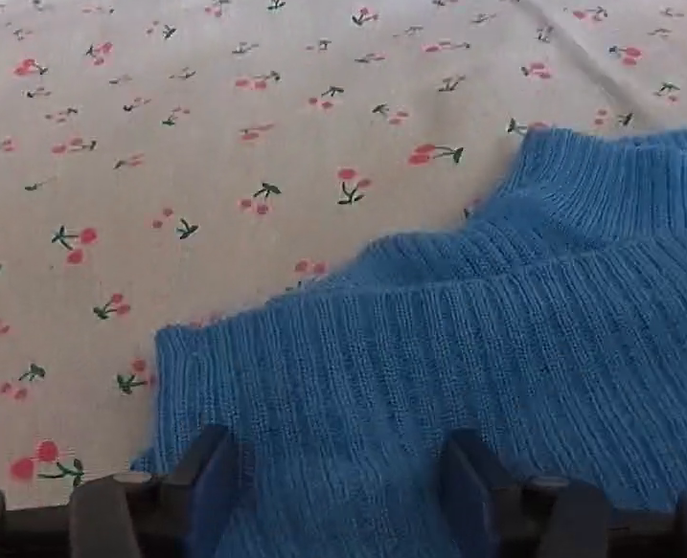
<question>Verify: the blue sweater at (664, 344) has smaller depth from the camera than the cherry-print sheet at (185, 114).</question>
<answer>Yes</answer>
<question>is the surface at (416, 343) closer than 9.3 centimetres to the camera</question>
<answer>No</answer>
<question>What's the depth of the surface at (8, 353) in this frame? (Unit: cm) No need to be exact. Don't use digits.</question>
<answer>Twenty centimetres</answer>
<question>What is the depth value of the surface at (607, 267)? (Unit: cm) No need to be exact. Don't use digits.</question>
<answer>Sixteen centimetres</answer>
